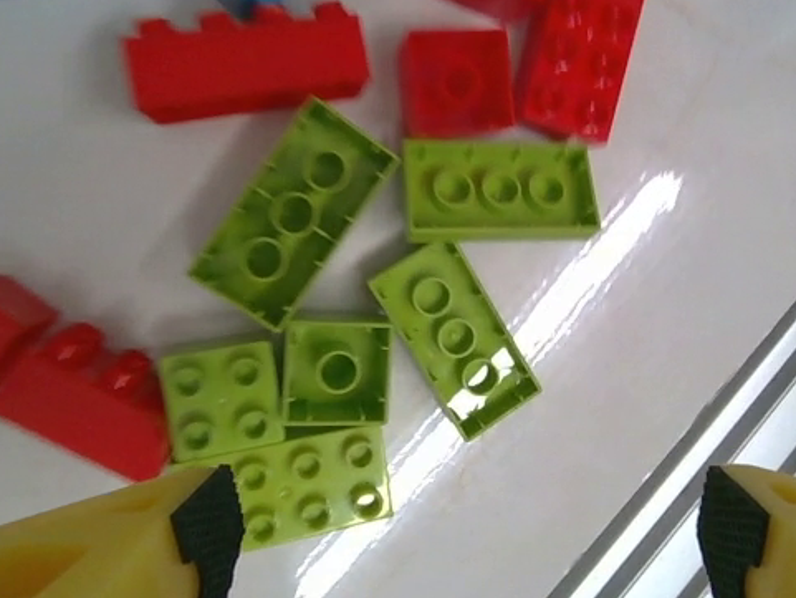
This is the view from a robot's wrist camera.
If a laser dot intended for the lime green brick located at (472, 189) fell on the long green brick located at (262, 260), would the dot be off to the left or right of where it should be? Left
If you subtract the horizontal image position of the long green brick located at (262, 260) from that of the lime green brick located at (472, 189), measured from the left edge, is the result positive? Yes
